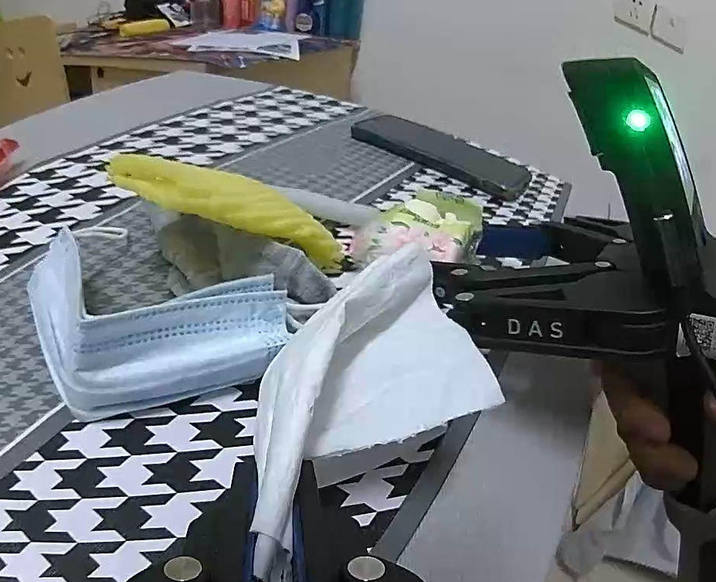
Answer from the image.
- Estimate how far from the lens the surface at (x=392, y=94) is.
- 1178 mm
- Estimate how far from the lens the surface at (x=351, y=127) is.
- 432 mm
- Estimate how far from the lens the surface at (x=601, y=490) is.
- 839 mm
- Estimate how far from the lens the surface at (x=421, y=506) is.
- 155 mm
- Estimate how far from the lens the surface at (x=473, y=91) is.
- 1083 mm
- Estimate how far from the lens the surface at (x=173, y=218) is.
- 237 mm
